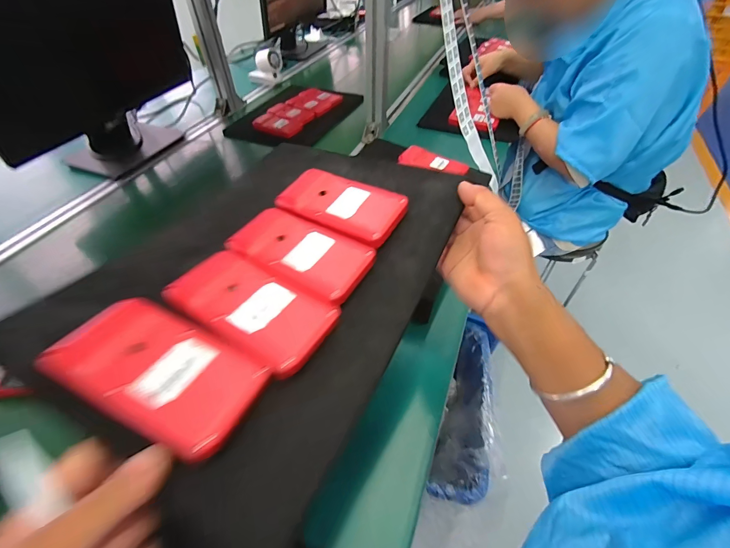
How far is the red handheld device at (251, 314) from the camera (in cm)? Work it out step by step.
Edge pixels: (196, 265), (318, 348)
Real size ≈ 11.2 cm
Size in pixels = √((318 - 196)² + (348 - 265)²) = 148 px
Focal length ≈ 340 px
Depth = focal length × real size / size in pixels = 340 × 11.2 / 148 = 25.7 cm
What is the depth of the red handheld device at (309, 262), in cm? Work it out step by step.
Edge pixels: (245, 225), (360, 282)
Real size ≈ 11.2 cm
Size in pixels = √((360 - 245)² + (282 - 225)²) = 128 px
Depth = focal length × real size / size in pixels = 340 × 11.2 / 128 = 29.7 cm
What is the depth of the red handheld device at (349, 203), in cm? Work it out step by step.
Edge pixels: (294, 180), (398, 224)
Real size ≈ 10.9 cm
Size in pixels = √((398 - 294)² + (224 - 180)²) = 113 px
Depth = focal length × real size / size in pixels = 340 × 10.9 / 113 = 32.8 cm
